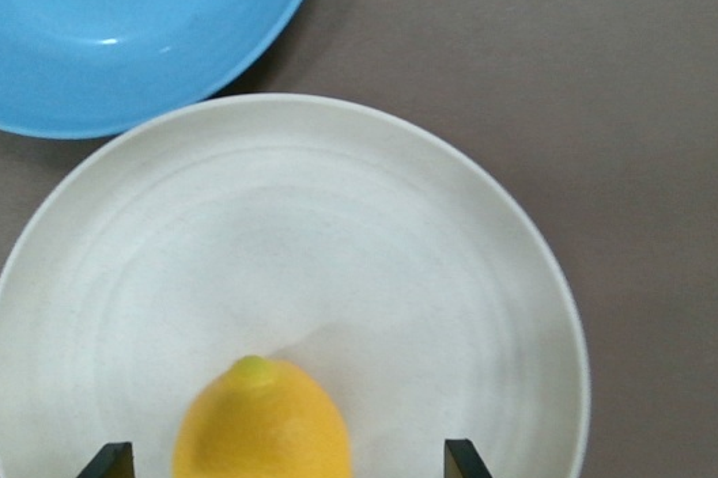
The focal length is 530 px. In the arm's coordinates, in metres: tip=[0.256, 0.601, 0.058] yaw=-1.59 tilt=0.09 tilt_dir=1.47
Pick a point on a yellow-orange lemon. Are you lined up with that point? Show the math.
Yellow-orange lemon: pixel (264, 467)
Spot straight below the gripper: (294, 433)
Offset right in the image ≈ -0.010 m
Offset up in the image ≈ -0.010 m
Image right, in the arm's axes = (cos(yaw), sin(yaw)) = (cos(-1.59), sin(-1.59)) = (-0.019, -1.000)
Image up, in the arm's axes = (-sin(yaw), cos(yaw)) = (1.000, -0.019)
Move = offset right × image right + offset up × image up = -0.010 × (-0.019, -1.000) + (-0.010) × (1.000, -0.019) = (-0.010, 0.010) m
Target = tip + move = (0.256, 0.601) + (-0.010, 0.010) = (0.246, 0.611) m
Distance to move = √((-0.010)² + 0.010²) = 0.014 m
Lined up (within 0.02 m)? 0.014 < 0.02, so yes
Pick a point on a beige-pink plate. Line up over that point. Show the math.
Beige-pink plate: pixel (430, 270)
Spot straight below the gripper: (294, 433)
Offset right in the image ≈ 0.049 m
Offset up in the image ≈ 0.049 m
Image right, in the arm's axes = (cos(yaw), sin(yaw)) = (cos(-1.59), sin(-1.59)) = (-0.019, -1.000)
Image up, in the arm's axes = (-sin(yaw), cos(yaw)) = (1.000, -0.019)
Move = offset right × image right + offset up × image up = 0.049 × (-0.019, -1.000) + 0.049 × (1.000, -0.019) = (0.048, -0.050) m
Target = tip + move = (0.256, 0.601) + (0.048, -0.050) = (0.304, 0.551) m
Distance to move = √(0.048² + (-0.050)²) = 0.069 m
Already lined up (within 0.02 m)? 0.069 ≥ 0.02, so no
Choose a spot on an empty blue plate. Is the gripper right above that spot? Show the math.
Empty blue plate: pixel (90, 12)
Spot straight below the gripper: (294, 433)
Offset right in the image ≈ -0.088 m
Offset up in the image ≈ 0.155 m
Image right, in the arm's axes = (cos(yaw), sin(yaw)) = (cos(-1.59), sin(-1.59)) = (-0.019, -1.000)
Image up, in the arm's axes = (-sin(yaw), cos(yaw)) = (1.000, -0.019)
Move = offset right × image right + offset up × image up = -0.088 × (-0.019, -1.000) + 0.155 × (1.000, -0.019) = (0.157, 0.085) m
Target = tip + move = (0.256, 0.601) + (0.157, 0.085) = (0.413, 0.686) m
Distance to move = √(0.157² + 0.085²) = 0.179 m
Lined up (within 0.02 m)? 0.179 ≥ 0.02, so no
